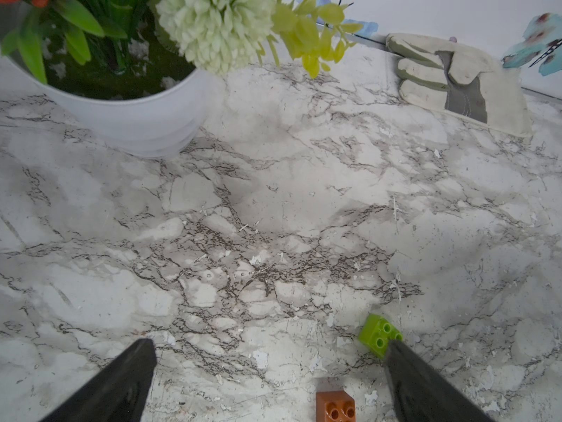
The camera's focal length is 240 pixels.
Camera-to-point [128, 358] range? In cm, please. ~7.9 centimeters.
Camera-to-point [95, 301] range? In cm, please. ~19.9 centimeters.
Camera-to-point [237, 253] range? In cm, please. ~24.3 centimeters.
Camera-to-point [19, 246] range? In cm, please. ~19.1 centimeters.
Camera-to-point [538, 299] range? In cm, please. ~33.9 centimeters.
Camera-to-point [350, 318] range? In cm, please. ~26.1 centimeters.
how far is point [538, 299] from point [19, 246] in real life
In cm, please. ~59.8 centimeters.
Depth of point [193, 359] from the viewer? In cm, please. ~21.1 centimeters.
